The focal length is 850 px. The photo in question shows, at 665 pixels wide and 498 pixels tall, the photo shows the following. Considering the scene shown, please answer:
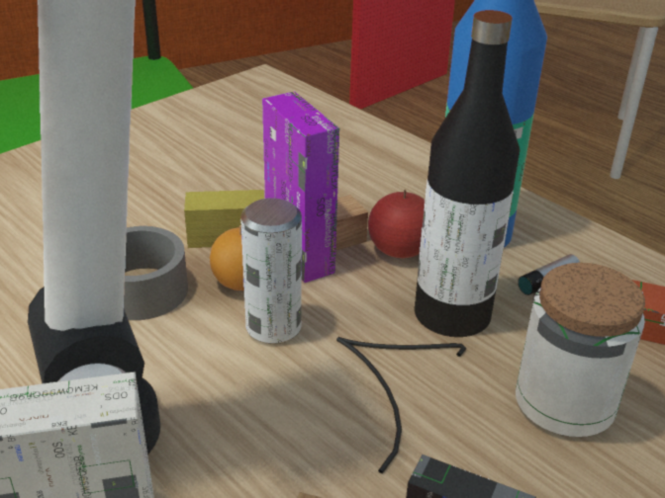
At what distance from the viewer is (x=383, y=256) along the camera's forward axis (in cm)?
92.1

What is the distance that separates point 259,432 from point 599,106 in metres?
2.304

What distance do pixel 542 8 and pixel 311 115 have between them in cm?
154.1

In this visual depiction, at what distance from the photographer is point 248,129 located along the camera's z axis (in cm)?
115.2

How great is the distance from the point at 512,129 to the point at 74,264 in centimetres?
37.3

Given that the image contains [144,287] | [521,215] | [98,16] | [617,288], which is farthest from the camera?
[521,215]

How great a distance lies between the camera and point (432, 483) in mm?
582

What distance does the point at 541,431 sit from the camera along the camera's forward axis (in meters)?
0.721

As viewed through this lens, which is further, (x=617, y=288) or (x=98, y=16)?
(x=617, y=288)

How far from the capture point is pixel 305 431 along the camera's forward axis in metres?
0.714

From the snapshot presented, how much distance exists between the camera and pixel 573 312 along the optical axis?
65.2cm

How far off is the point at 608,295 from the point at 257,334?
314mm

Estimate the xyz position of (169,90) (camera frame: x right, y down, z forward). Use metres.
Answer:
(-0.327, -0.319, 1.705)

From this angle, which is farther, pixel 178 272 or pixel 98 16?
pixel 178 272

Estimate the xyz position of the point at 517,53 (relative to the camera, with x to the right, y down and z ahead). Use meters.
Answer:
(0.172, -0.182, 0.797)

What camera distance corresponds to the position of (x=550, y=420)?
0.708 m

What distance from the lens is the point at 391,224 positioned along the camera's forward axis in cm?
87.8
